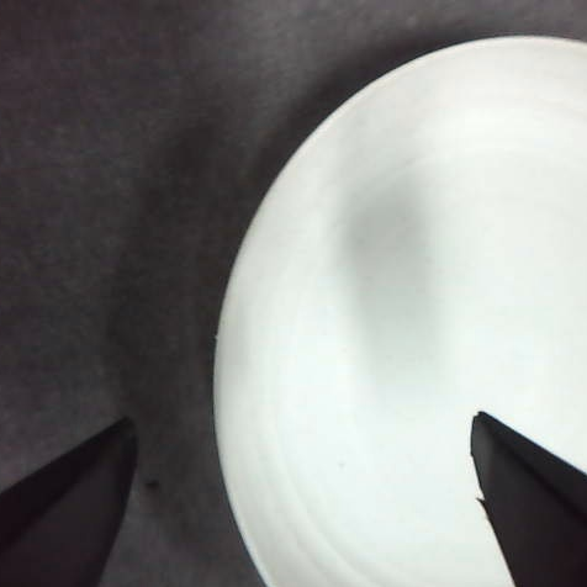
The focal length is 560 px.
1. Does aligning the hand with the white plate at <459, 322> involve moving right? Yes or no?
Yes
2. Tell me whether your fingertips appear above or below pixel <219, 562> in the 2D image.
Above
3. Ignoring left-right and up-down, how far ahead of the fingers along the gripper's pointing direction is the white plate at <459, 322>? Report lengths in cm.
6.9 cm
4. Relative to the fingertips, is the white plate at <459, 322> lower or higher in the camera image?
Higher
